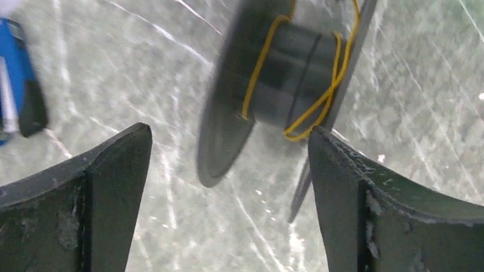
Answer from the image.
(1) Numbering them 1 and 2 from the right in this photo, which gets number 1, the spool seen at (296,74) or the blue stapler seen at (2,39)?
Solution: the spool
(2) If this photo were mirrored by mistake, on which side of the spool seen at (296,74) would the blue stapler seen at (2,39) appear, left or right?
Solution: right
